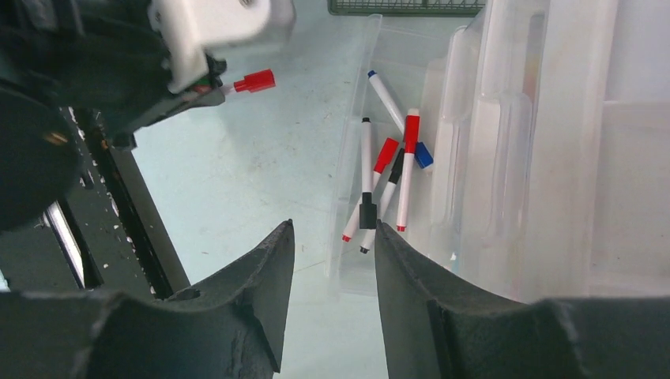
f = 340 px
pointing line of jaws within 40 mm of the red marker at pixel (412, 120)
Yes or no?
No
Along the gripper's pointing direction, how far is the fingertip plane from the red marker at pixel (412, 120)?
Close to 15.9 cm.
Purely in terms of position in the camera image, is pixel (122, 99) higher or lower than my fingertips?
Pixel (122, 99) is higher in the camera image.
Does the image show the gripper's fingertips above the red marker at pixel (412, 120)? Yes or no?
No.
